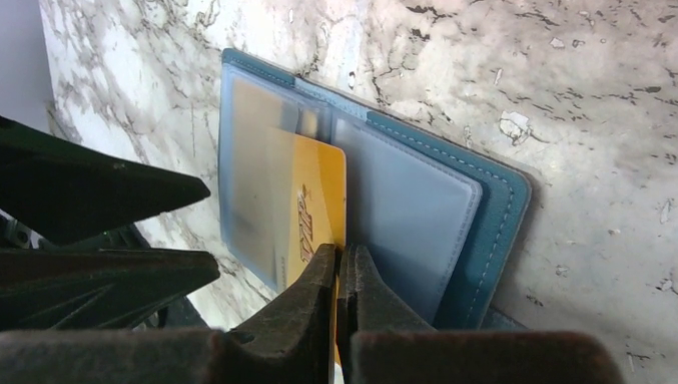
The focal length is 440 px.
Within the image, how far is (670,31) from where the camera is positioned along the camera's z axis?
3.12 inches

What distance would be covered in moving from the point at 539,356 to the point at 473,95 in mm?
94

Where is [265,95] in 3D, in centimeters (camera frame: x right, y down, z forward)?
(-2.9, -3.8, 17.5)

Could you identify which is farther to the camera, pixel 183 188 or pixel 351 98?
pixel 183 188

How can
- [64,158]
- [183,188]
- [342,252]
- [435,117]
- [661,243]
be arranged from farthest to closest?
[183,188]
[64,158]
[342,252]
[435,117]
[661,243]

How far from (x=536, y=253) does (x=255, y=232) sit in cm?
12.8

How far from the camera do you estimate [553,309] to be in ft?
0.355

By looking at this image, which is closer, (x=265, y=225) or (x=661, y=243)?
(x=661, y=243)

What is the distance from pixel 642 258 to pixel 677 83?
3.7 centimetres

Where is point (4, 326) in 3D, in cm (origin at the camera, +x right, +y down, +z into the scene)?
(-12.0, 4.8, 16.1)

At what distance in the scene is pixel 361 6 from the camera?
0.454 ft

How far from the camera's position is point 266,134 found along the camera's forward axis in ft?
0.585

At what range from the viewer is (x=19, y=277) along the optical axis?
0.141 m

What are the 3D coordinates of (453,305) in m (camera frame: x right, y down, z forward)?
(0.033, 0.033, 0.125)

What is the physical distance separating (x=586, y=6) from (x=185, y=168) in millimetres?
241

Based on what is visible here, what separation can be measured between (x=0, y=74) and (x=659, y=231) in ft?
2.208

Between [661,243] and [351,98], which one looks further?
[351,98]

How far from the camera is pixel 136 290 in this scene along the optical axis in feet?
0.559

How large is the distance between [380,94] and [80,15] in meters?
0.363

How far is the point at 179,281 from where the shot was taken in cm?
17.5

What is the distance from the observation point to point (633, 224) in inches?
3.56

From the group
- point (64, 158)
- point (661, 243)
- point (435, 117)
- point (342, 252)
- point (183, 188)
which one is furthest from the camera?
point (183, 188)

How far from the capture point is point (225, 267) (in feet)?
0.862
